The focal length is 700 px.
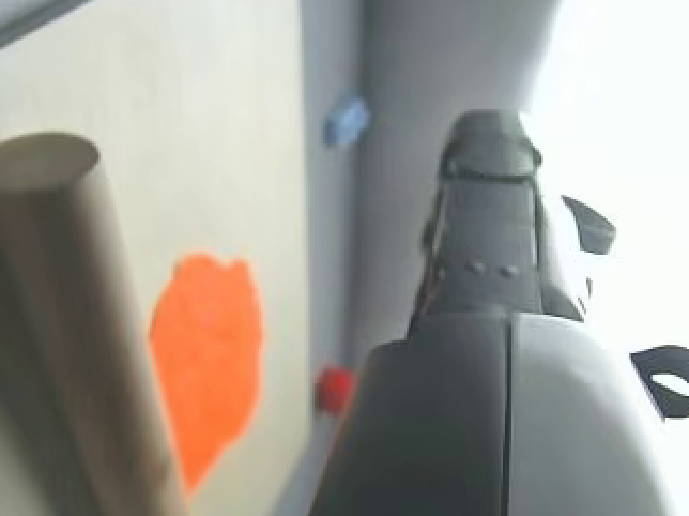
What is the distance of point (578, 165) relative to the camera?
42.5 centimetres

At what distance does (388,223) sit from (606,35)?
0.568 feet

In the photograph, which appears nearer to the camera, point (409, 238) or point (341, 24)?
point (341, 24)

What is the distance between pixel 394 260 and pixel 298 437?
146mm

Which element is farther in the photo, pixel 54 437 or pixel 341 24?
pixel 341 24

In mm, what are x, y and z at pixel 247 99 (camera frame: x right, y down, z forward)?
(-36, -57, 272)

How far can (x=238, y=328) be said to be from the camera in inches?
11.83

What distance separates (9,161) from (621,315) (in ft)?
1.368

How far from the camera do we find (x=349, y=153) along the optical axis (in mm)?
423

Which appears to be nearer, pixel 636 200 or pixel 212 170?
pixel 212 170

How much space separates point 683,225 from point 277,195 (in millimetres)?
263

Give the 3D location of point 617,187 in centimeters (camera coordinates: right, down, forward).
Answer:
(16.6, -4.3, 42.5)

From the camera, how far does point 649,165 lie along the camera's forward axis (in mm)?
412

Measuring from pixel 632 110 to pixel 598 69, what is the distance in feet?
0.101

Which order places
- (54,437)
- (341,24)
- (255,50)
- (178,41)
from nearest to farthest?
(54,437) → (178,41) → (255,50) → (341,24)

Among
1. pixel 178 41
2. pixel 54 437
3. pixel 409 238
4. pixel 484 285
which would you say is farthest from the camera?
pixel 409 238

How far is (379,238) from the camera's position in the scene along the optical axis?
48.6 cm

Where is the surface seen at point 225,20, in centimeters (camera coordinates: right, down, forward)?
(-3.9, -7.8, 24.8)

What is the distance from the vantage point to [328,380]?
1.511 feet

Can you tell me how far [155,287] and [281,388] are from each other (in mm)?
151

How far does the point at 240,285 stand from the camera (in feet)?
0.970

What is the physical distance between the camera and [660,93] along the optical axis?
388 mm

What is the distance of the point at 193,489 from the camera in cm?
28.6
